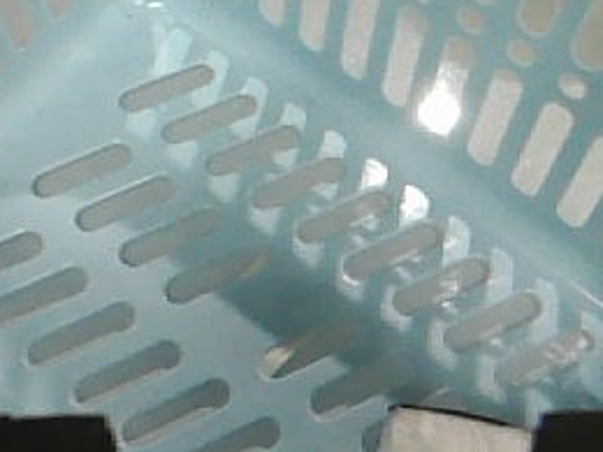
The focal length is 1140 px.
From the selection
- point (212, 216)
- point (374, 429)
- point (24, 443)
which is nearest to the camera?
point (24, 443)

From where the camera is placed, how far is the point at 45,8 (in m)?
0.417

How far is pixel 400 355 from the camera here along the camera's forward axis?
0.399m

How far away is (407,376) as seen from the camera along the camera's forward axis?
395 millimetres

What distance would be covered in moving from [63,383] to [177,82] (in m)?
0.125

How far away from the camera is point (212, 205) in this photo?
16.59 inches

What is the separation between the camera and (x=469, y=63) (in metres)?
0.370

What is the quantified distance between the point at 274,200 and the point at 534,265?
9.7cm

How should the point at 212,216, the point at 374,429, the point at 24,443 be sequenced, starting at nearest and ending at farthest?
the point at 24,443 → the point at 374,429 → the point at 212,216

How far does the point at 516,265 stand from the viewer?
41.4 cm

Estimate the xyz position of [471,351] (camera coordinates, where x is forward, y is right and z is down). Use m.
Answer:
(0.400, 0.059, 0.044)

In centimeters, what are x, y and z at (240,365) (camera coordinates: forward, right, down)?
(39.6, -2.1, 4.8)

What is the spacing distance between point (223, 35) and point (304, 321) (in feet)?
0.399

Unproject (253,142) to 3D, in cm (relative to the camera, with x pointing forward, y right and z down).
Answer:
(43.3, -1.8, -3.2)

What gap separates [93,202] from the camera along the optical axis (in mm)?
420

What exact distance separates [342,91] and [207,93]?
0.173 feet

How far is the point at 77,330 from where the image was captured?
400mm

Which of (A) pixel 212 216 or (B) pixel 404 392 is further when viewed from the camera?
(A) pixel 212 216

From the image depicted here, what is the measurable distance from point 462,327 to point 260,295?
72mm

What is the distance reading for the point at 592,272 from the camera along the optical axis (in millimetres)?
405

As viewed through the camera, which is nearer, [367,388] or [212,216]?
[367,388]

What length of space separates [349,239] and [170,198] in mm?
68
